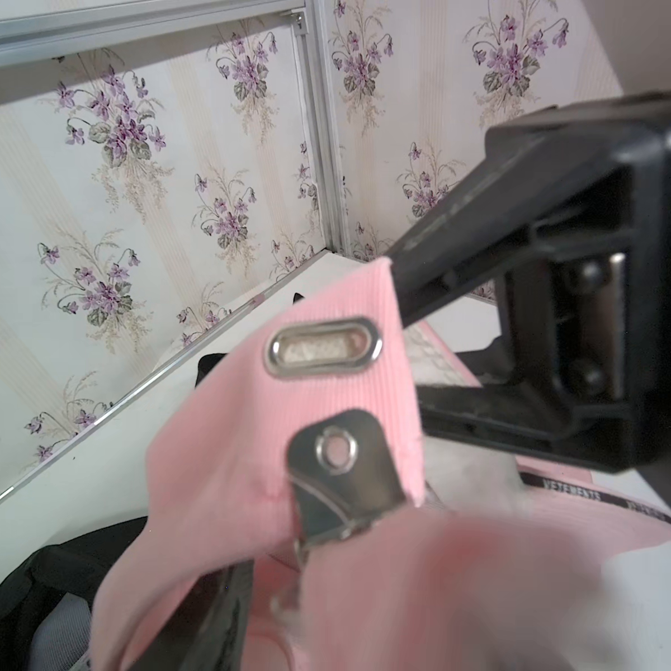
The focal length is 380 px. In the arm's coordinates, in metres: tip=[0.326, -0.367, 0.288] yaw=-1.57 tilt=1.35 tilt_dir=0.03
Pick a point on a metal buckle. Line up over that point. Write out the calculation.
Metal buckle: at (344, 465)
Spot straight below the gripper: (348, 544)
Offset right in the image ≈ 0.004 m
Offset up in the image ≈ -0.008 m (as if seen from straight overhead; perspective puts the point's pixel above the landing spot)
Image right, in the arm's axes = (cos(yaw), sin(yaw)) = (cos(-1.57), sin(-1.57)) = (0.001, -1.000)
Image up, in the arm's axes = (-sin(yaw), cos(yaw)) = (1.000, 0.001)
Move = offset right × image right + offset up × image up = 0.004 × (0.001, -1.000) + (-0.008) × (1.000, 0.001) = (-0.008, -0.004) m
Target = tip + move = (0.326, -0.367) + (-0.008, -0.004) = (0.318, -0.371) m
Length of the move = √((-0.008)² + (-0.004)²) = 0.009 m
Already lined up (within 0.02 m)? 0.009 < 0.02, so yes
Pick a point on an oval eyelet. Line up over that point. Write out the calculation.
Oval eyelet: at (322, 348)
Spot straight below the gripper: (348, 544)
Offset right in the image ≈ 0.000 m
Offset up in the image ≈ 0.011 m
Image right, in the arm's axes = (cos(yaw), sin(yaw)) = (cos(-1.57), sin(-1.57)) = (0.001, -1.000)
Image up, in the arm's axes = (-sin(yaw), cos(yaw)) = (1.000, 0.001)
Move = offset right × image right + offset up × image up = 0.000 × (0.001, -1.000) + 0.011 × (1.000, 0.001) = (0.011, 0.000) m
Target = tip + move = (0.326, -0.367) + (0.011, 0.000) = (0.337, -0.367) m
Length of the move = √(0.011² + 0.000²) = 0.011 m
Already lined up (within 0.02 m)? 0.011 < 0.02, so yes
